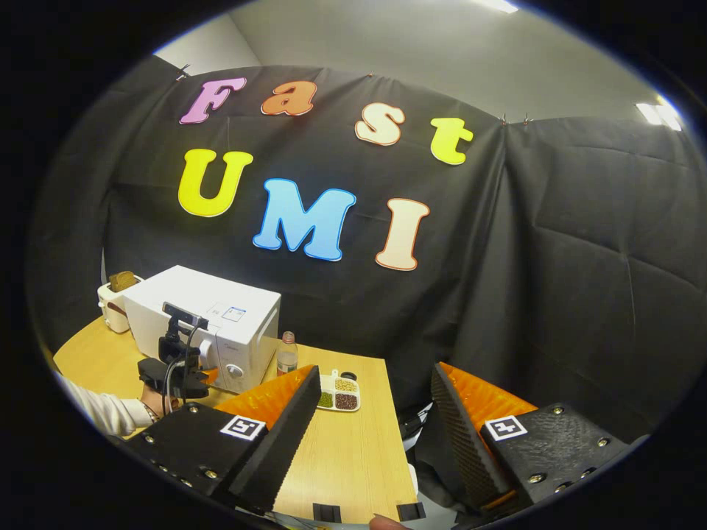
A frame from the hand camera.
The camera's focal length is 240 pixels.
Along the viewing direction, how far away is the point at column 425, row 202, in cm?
That's 83.9 cm.
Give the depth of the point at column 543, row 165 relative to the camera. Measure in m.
I'd estimate 0.589 m.
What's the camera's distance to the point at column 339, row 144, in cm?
Somewhere near 79.2 cm.
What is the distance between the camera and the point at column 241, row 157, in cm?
Roughly 77.1 cm from the viewpoint.
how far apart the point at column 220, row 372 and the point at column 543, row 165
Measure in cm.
126.4 cm or so.
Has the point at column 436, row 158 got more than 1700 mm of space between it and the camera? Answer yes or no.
No.
